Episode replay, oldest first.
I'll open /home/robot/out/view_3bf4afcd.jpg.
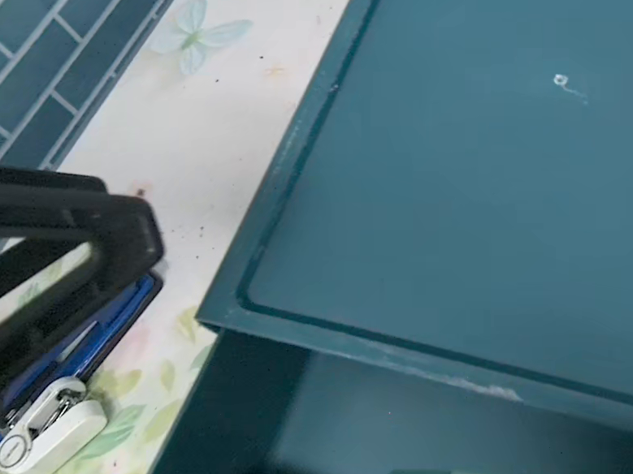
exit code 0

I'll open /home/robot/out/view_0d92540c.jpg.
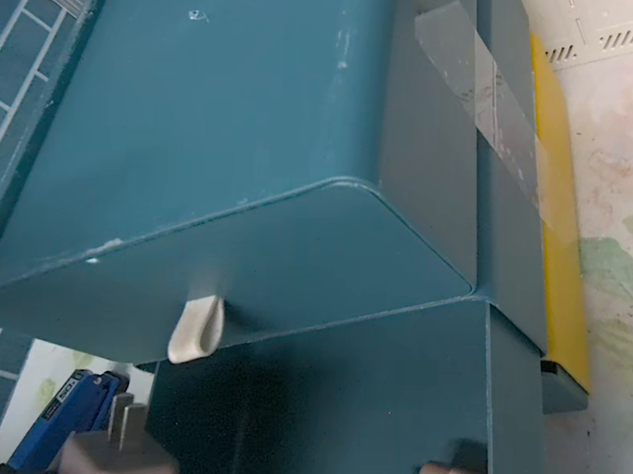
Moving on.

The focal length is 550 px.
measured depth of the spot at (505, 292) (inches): 8
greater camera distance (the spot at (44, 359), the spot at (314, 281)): spot at (44, 359)
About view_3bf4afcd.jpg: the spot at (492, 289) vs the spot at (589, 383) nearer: spot at (589, 383)
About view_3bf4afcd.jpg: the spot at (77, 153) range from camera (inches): 25
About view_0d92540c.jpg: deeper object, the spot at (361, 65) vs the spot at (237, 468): spot at (237, 468)
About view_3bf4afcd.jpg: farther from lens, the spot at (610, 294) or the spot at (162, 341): spot at (162, 341)
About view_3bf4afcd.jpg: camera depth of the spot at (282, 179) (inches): 8
